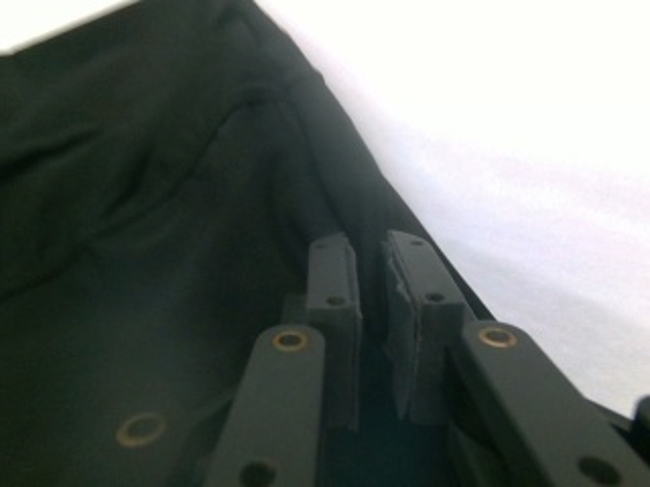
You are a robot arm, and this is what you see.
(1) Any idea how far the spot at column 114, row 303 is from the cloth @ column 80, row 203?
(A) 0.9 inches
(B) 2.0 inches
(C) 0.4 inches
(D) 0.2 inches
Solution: (B) 2.0 inches
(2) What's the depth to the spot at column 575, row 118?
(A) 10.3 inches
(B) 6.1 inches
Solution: (B) 6.1 inches
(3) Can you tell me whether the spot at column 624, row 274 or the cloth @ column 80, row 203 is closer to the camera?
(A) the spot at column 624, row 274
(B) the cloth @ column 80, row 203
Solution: (A) the spot at column 624, row 274
